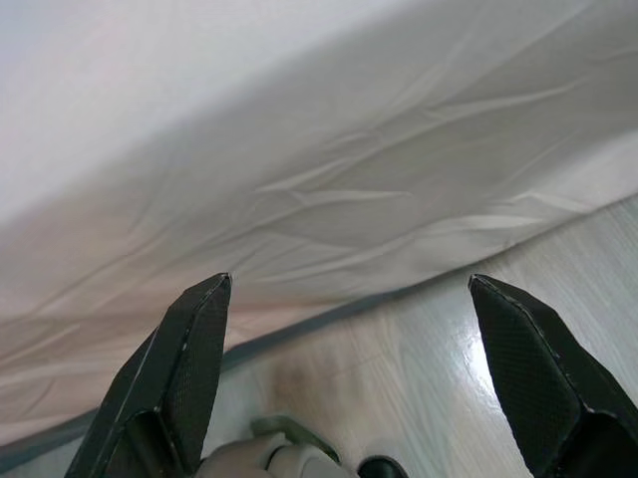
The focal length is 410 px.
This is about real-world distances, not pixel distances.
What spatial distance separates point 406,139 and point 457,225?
0.127 meters

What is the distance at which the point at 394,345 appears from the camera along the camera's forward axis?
0.538 metres

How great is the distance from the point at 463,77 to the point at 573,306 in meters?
0.458

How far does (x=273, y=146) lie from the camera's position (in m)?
0.157

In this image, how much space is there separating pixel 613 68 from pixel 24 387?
14.68 inches

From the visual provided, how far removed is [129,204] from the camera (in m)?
0.160

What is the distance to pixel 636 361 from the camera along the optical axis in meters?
0.479

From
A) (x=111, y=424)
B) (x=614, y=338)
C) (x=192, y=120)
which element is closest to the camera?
(x=111, y=424)

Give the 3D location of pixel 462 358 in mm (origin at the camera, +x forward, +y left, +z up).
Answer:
(520, -184, -161)

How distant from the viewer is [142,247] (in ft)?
0.585

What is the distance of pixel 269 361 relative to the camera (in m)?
0.564

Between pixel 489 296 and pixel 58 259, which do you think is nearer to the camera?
pixel 489 296

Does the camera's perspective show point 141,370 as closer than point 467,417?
Yes

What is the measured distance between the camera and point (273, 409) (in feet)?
1.793

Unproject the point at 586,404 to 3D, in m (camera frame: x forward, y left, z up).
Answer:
(0.064, -0.043, -0.027)

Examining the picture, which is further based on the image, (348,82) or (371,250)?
(371,250)

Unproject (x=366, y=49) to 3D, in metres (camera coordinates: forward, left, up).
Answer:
(0.139, -0.016, 0.064)

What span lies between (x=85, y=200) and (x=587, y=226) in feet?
1.893

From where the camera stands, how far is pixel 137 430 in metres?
0.067

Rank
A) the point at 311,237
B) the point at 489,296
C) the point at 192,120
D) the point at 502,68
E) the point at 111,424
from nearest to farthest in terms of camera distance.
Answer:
the point at 111,424 < the point at 489,296 < the point at 192,120 < the point at 502,68 < the point at 311,237

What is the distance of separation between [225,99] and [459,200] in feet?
0.553

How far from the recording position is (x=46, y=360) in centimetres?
22.3

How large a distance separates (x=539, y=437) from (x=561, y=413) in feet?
0.034
